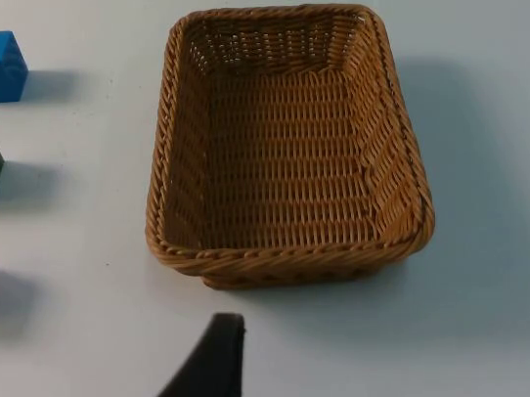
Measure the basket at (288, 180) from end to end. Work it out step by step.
Real span ≈ 19.9 cm
Opposite edges: (154, 152), (414, 139)
Apparent span = √((414 - 154)² + (152 - 139)²) = 260 px
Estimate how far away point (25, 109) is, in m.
0.595
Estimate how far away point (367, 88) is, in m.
0.538
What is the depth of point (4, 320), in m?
0.442
